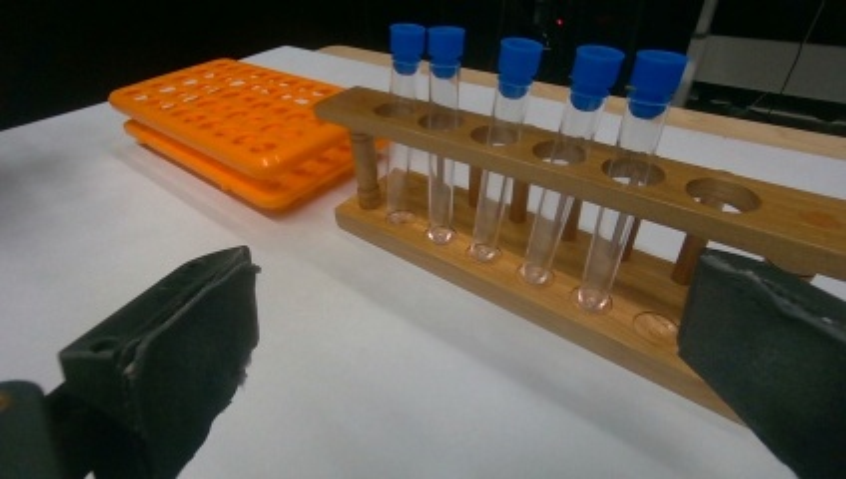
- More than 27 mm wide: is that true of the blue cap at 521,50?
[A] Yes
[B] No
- B
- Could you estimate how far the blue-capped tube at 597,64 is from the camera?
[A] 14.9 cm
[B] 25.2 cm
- A
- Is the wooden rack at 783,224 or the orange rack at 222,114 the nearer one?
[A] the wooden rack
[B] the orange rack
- A
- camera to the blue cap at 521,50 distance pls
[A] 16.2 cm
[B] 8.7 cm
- A
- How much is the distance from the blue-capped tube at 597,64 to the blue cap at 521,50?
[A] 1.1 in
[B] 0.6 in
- A
